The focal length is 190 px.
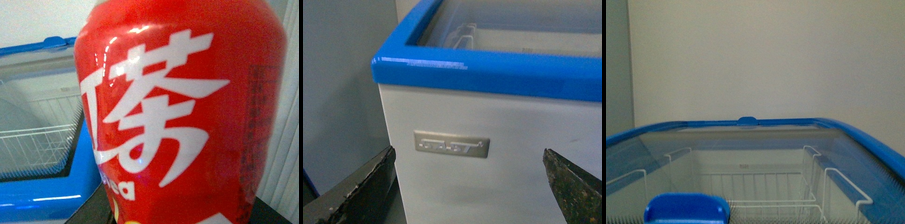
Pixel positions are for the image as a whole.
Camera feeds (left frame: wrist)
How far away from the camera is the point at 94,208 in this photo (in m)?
0.07

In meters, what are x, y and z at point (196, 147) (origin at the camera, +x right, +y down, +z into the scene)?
(0.014, 0.010, 0.057)

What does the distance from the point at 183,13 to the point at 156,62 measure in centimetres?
1.6

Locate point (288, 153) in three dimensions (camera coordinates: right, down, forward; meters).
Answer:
(0.383, 0.110, 0.510)

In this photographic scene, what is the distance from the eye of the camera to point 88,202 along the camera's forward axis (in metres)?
0.07

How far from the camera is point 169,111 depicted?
0.06m

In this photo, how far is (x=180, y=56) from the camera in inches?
2.09

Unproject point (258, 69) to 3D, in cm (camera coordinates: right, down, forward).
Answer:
(3.5, -1.4, 5.9)

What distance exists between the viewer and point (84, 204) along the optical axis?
0.07 m

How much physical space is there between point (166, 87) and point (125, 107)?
0.01 m

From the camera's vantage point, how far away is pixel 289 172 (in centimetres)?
52.5

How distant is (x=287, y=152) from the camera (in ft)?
1.68

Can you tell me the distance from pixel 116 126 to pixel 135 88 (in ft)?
0.05

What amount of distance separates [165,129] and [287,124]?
1.822 ft

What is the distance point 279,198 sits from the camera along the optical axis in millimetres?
589

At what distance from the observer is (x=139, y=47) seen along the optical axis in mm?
54

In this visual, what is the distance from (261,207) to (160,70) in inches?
2.38
